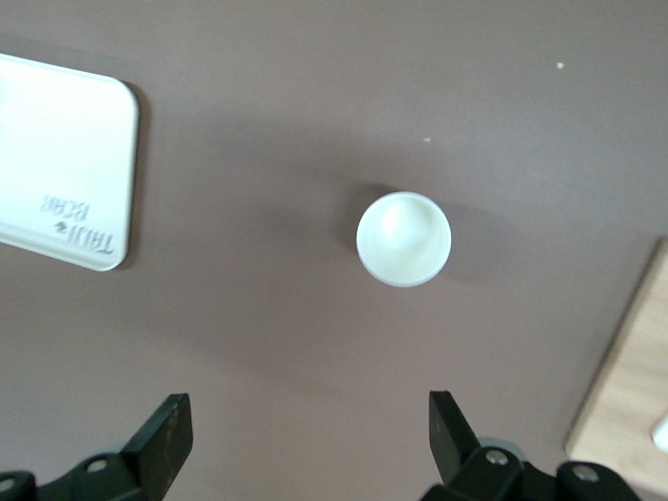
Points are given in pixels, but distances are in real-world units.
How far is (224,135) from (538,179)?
1.032 ft

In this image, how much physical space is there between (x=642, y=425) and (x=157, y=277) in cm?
53.4

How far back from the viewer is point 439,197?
0.394m

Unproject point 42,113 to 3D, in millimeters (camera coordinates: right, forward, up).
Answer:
(-341, 464, 161)

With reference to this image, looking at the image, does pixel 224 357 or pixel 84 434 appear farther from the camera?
pixel 84 434

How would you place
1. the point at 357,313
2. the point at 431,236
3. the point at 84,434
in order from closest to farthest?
the point at 431,236 → the point at 357,313 → the point at 84,434

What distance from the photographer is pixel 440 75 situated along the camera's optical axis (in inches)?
14.62

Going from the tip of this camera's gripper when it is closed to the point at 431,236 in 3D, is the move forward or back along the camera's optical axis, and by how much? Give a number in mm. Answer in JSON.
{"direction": "forward", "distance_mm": 180}

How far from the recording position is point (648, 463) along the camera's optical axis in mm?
392

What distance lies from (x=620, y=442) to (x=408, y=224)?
0.303 meters

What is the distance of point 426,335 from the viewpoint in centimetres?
42.5

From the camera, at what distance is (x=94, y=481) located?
0.319ft

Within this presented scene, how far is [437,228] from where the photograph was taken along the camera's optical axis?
13.14 inches

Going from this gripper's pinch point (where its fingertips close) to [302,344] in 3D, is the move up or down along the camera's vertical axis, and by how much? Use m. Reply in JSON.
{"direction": "down", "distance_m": 0.045}

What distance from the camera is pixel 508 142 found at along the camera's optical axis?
37.1 centimetres

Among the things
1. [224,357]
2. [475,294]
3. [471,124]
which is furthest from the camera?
[224,357]

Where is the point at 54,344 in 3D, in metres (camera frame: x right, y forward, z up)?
(-0.377, 0.535, -0.124)

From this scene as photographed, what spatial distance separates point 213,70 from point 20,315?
42.2cm

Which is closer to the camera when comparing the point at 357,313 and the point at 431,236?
the point at 431,236

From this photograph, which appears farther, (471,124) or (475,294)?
(475,294)

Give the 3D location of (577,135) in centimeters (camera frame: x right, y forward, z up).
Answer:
(21.6, 35.8, 10.5)

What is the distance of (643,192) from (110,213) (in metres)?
0.552

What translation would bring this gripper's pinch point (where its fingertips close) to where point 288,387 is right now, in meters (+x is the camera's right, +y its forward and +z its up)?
(-0.045, 0.309, -0.099)

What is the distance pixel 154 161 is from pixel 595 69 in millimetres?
442

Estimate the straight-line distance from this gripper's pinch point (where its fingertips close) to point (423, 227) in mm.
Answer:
220

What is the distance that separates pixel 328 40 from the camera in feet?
1.264

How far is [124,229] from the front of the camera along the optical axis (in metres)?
0.471
